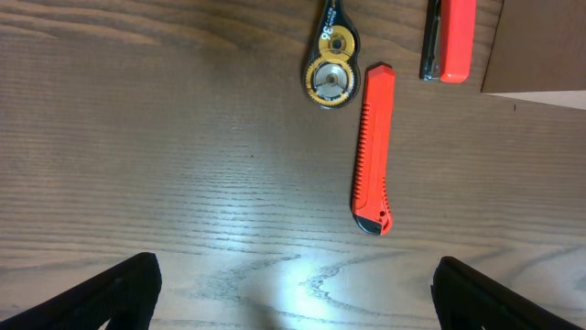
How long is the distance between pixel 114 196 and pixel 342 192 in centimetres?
20.0

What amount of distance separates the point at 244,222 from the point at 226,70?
0.437 feet

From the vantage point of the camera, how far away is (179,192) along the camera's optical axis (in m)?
0.259

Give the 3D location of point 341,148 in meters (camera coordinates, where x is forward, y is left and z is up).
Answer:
(0.267, -0.041, 0.016)

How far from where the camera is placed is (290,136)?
26.0 centimetres

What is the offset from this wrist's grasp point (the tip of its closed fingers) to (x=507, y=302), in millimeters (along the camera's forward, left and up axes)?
(-30, -48, 3)

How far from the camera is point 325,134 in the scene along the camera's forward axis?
26.3cm

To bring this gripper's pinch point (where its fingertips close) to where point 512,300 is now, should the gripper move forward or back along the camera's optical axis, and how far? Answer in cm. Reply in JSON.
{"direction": "back", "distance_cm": 3.0}

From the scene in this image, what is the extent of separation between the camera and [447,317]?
0.087 metres

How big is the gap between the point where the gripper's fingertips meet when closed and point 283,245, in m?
0.190

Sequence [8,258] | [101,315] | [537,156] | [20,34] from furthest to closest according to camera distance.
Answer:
[537,156] → [8,258] → [20,34] → [101,315]

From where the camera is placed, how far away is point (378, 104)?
25.1 cm

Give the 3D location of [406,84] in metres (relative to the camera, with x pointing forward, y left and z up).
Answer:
(0.261, -0.098, 0.071)

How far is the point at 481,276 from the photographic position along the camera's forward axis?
7.7 centimetres

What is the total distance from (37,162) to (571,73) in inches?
15.81

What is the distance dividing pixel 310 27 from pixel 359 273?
23.3 cm

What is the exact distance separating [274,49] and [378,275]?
0.237 m

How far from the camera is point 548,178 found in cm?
29.7

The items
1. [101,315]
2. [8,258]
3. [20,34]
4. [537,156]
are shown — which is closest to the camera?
[101,315]

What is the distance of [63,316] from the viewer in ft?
0.191

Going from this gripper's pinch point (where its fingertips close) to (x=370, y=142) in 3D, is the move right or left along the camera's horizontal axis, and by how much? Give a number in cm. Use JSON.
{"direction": "right", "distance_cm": 6.6}

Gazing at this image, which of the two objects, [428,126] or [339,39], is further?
[428,126]

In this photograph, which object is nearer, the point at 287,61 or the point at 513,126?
the point at 287,61

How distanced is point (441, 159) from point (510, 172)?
76 mm

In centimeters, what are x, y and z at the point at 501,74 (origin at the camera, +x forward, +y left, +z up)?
(25.5, -17.8, 7.9)

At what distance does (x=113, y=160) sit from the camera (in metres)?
0.248

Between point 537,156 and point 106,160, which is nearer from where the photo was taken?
point 106,160
